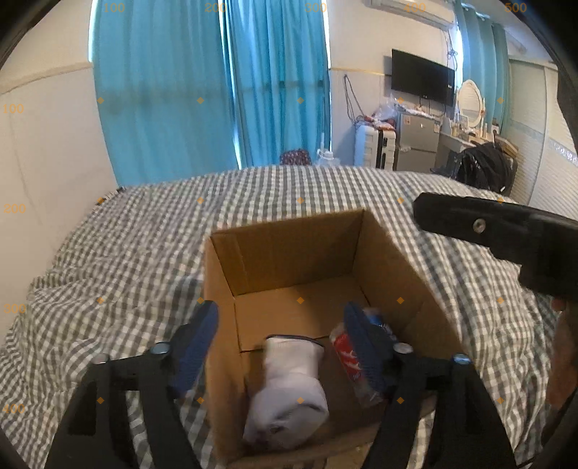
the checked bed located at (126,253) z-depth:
35 cm.
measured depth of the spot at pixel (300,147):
205 cm.
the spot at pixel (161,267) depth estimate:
31 cm.
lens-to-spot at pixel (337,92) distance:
157 cm.
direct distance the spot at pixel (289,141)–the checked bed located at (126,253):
200 cm.
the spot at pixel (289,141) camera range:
201 cm.
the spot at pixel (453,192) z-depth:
40 cm.
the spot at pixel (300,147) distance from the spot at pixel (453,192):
188 cm.
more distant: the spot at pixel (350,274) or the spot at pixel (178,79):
The spot at pixel (178,79).
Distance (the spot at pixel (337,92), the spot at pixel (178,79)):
136 cm.
